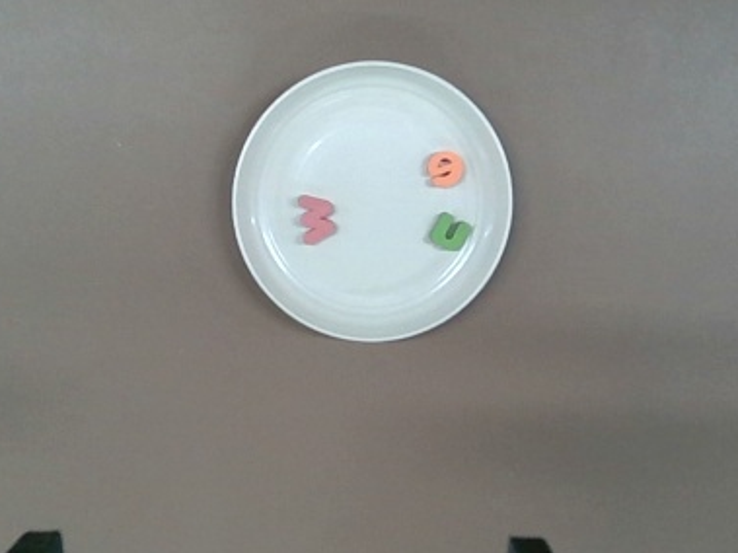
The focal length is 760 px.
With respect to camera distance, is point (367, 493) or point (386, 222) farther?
point (367, 493)

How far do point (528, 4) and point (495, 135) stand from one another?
99 mm

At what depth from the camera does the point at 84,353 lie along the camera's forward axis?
1.857ft

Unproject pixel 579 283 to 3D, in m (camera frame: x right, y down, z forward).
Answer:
(0.158, 0.005, 0.576)

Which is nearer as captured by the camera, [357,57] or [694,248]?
[357,57]

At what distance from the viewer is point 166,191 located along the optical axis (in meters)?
0.549

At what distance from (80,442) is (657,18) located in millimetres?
535

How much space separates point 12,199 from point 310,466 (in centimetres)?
30.2

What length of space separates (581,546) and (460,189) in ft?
1.003

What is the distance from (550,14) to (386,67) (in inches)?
4.97

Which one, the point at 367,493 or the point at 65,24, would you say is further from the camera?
the point at 367,493

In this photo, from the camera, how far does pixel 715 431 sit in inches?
23.66

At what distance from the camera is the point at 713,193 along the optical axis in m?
0.570

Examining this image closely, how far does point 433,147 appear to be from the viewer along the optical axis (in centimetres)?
54.7

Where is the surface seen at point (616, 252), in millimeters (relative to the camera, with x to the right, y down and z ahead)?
(185, -18, 573)

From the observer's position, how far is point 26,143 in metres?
0.538

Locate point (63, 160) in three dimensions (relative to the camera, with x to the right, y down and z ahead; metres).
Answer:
(-0.224, -0.085, 0.541)

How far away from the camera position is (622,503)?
0.607 meters

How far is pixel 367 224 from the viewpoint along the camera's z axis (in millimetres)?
556

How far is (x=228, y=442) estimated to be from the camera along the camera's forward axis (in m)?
0.583

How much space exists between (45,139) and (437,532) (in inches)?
16.75
